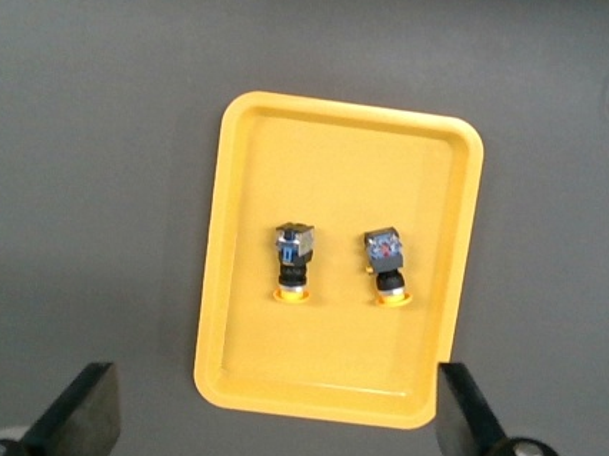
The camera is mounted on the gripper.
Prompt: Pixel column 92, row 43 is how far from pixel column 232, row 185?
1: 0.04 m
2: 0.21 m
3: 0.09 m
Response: 2

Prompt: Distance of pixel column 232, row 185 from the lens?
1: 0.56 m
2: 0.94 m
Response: 1

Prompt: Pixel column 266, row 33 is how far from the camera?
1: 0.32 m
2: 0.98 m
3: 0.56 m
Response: 3

